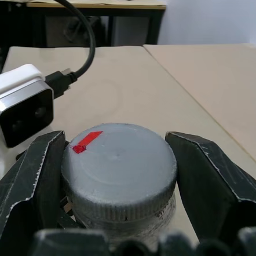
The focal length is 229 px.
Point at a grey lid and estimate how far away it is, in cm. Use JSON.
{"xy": [119, 166], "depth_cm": 8.4}
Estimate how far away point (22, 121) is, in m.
0.16
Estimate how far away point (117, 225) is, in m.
0.08
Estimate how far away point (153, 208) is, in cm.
7.7
